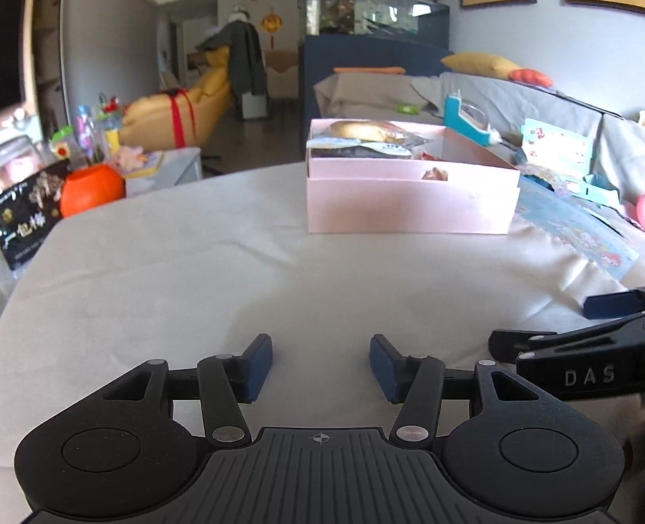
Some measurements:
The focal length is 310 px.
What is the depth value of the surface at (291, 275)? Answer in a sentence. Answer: I'd estimate 222 millimetres.
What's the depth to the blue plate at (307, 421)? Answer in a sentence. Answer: I can't find the blue plate in this picture.
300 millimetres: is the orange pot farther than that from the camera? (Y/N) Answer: Y.
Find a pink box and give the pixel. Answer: (410, 201)
